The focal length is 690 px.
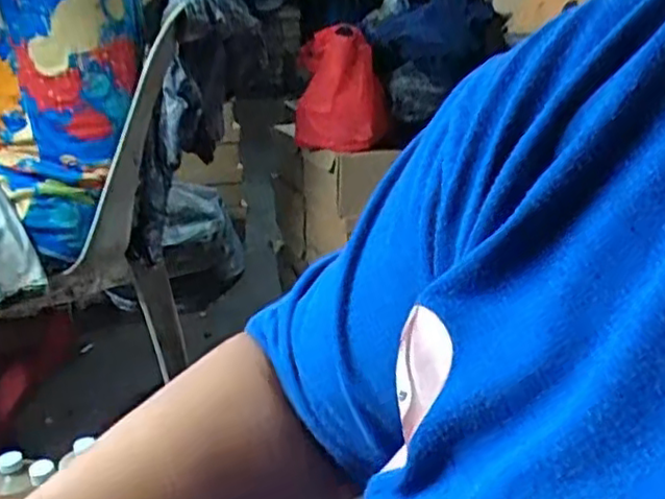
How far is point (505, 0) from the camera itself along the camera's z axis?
1092 mm

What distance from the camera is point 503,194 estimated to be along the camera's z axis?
0.20 m

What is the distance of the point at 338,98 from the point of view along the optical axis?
108.5 centimetres

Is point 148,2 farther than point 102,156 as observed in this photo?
Yes

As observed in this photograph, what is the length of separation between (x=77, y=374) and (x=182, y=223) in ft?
1.57

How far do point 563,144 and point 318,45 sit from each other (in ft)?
3.02

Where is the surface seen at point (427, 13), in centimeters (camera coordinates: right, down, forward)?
(16.5, -40.8, 119.6)

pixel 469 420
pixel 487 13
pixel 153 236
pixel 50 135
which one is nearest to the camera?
pixel 469 420

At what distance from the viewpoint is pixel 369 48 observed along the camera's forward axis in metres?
1.12

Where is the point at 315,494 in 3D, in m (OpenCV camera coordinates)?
(-0.008, 0.116, 0.329)

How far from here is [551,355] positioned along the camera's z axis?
0.18 m

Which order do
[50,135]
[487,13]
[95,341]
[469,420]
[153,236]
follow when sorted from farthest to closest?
1. [95,341]
2. [487,13]
3. [153,236]
4. [50,135]
5. [469,420]

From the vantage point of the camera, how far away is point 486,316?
0.660ft

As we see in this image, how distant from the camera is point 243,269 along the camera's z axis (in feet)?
5.93

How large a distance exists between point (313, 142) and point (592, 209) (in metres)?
0.94

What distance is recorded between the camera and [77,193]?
88.9cm

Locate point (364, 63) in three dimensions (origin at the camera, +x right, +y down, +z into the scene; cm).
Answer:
(5.1, -29.7, 110.6)

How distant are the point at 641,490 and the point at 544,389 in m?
0.04

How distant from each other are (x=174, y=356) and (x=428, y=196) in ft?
3.11

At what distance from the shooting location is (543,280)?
0.19 metres

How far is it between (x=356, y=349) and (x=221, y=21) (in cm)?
79.9

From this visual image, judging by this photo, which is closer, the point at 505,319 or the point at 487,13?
the point at 505,319

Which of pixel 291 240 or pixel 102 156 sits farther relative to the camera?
pixel 291 240
